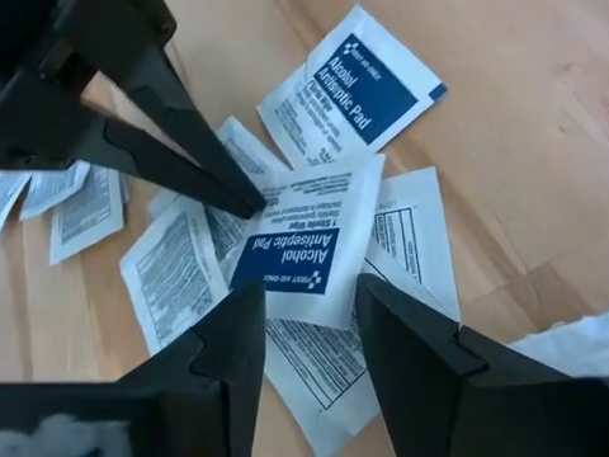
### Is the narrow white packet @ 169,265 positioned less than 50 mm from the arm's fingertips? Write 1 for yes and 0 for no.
0

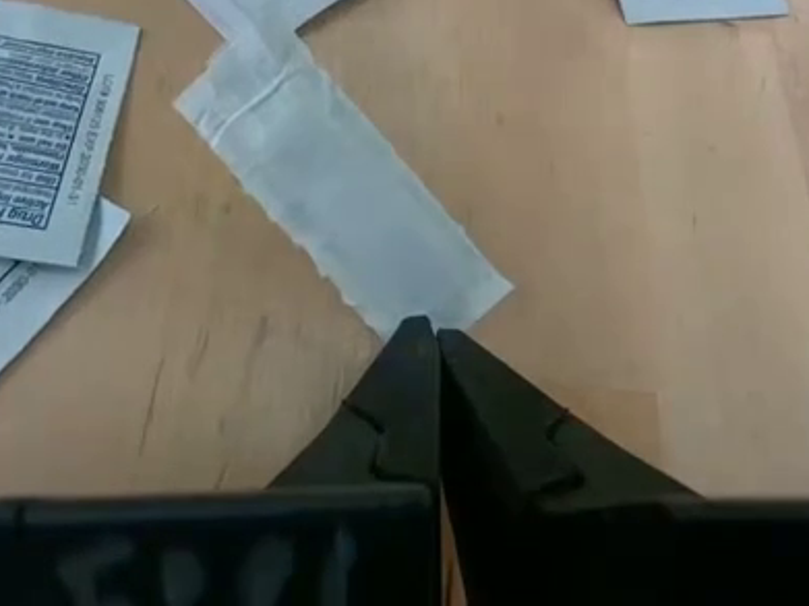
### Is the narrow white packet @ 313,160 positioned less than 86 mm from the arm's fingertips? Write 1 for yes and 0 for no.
1

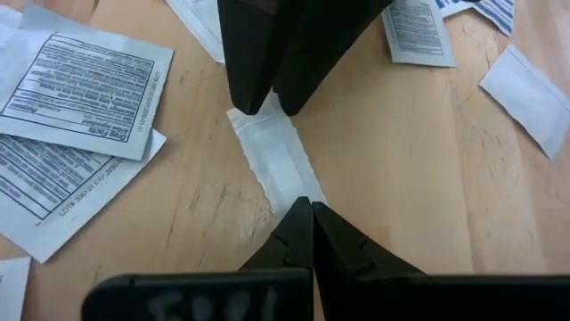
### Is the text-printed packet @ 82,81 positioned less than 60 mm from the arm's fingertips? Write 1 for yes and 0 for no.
0

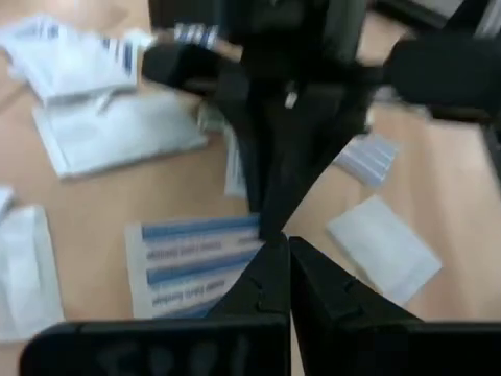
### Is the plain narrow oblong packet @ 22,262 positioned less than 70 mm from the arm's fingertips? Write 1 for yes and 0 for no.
0

